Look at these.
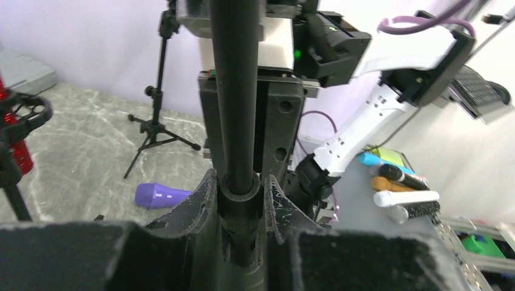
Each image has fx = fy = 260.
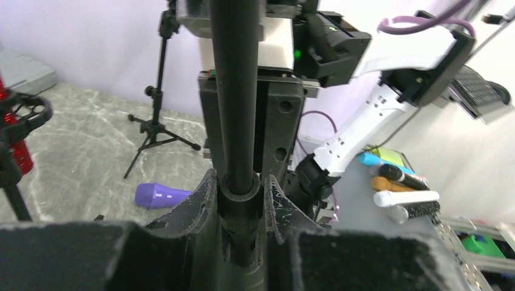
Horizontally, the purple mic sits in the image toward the left.
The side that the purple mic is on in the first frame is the left.
